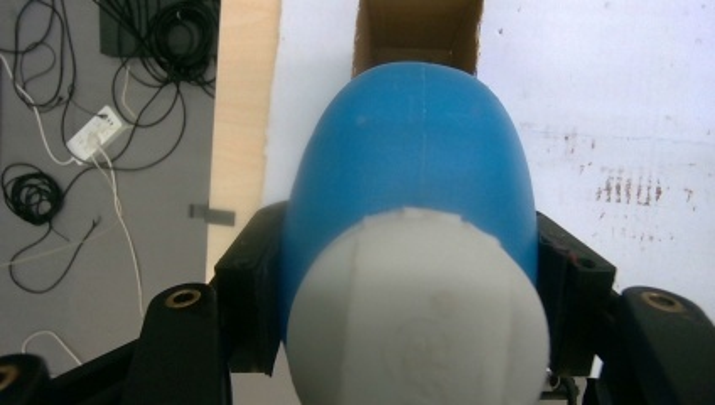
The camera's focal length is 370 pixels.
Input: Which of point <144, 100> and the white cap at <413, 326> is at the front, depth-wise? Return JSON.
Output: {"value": "white cap at <413, 326>"}
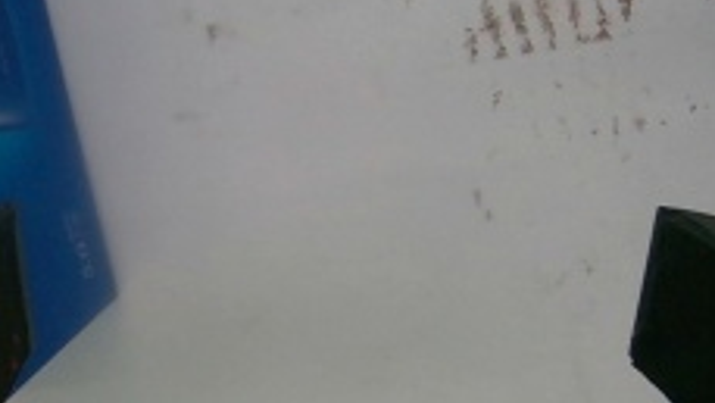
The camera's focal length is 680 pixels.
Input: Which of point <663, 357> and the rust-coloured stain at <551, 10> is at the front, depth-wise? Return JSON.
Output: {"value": "point <663, 357>"}
